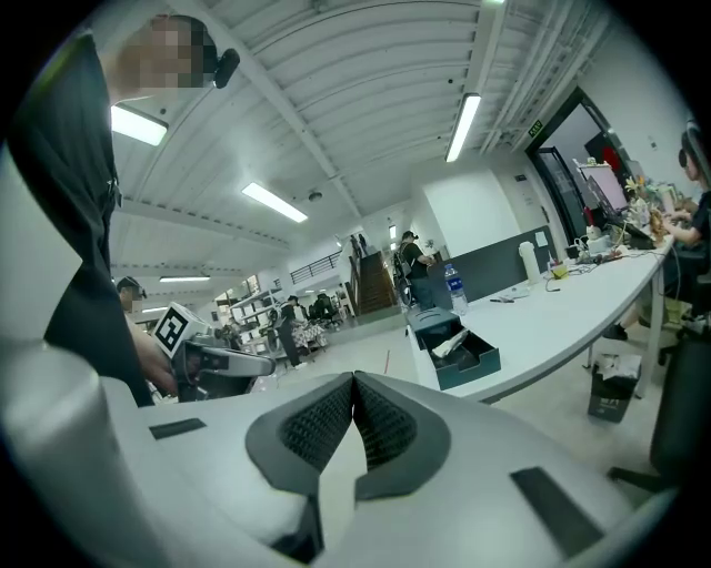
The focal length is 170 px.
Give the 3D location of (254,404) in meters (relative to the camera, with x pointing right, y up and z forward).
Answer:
(-0.042, -0.048, 0.056)

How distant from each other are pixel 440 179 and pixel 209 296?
20.157 feet

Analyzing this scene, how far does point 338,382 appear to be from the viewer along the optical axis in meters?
0.094

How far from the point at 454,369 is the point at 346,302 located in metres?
3.930

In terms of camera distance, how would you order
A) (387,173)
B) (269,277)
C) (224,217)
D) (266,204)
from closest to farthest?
(266,204), (224,217), (387,173), (269,277)

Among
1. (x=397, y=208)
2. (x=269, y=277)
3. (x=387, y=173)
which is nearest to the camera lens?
(x=387, y=173)

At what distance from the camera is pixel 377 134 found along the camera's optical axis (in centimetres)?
172.5

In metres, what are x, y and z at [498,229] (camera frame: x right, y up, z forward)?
(2.389, 1.013, 2.201)

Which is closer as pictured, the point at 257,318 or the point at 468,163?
the point at 468,163

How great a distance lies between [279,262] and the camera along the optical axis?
4.111 meters

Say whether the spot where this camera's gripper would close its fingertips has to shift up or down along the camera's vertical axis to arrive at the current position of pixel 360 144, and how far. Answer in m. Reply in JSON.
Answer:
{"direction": "up", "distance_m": 2.008}

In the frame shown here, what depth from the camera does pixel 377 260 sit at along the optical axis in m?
4.156

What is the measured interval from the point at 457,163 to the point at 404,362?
341.8 centimetres

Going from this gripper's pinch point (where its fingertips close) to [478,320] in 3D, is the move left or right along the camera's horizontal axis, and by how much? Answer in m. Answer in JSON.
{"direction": "right", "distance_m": 0.472}

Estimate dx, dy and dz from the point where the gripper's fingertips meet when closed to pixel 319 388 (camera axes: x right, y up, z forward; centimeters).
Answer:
(-1.2, -0.1, -2.5)

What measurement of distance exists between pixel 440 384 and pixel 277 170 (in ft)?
8.487

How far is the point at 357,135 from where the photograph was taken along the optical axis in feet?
5.517

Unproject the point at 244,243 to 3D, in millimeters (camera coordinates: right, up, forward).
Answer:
(-2363, 995, 3161)

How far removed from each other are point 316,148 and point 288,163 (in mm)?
443

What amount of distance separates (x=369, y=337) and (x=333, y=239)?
2.511 metres

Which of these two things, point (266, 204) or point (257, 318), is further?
point (257, 318)

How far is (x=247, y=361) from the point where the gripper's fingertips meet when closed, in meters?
0.177

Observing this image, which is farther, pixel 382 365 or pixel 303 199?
pixel 303 199

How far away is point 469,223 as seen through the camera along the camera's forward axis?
232.0cm

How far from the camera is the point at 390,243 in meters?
4.099

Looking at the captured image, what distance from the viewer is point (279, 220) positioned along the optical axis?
294.7 centimetres

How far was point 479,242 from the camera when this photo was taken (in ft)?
7.543
